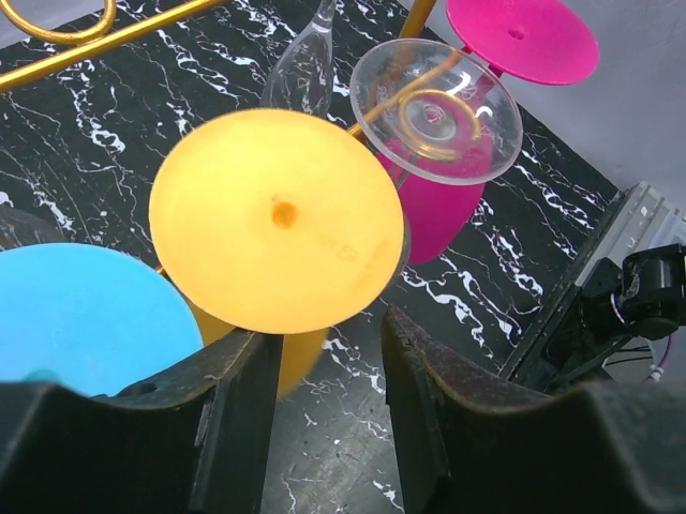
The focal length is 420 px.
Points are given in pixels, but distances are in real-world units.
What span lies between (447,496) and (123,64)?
62.3 cm

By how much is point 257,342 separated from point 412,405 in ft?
0.137

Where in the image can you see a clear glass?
(434, 107)

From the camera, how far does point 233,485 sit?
80 mm

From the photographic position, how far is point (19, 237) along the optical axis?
424 mm

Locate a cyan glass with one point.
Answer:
(75,311)

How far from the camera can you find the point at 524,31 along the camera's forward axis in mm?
196

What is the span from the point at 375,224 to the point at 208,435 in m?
0.081

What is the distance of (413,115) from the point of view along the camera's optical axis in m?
0.156

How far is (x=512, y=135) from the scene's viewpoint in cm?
16.0

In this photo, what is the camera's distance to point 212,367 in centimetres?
8.8

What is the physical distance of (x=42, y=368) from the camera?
3.80 inches

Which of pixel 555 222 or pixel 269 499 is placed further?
pixel 555 222

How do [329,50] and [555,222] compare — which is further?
[555,222]

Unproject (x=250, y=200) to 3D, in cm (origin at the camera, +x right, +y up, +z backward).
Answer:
(-2.5, 1.7, -12.4)

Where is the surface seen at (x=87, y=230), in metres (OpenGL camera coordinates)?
(-0.263, 0.031, -0.443)

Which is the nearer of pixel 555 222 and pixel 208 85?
pixel 208 85

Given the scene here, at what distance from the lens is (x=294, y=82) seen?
0.993ft

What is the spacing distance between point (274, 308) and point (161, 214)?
0.042 m
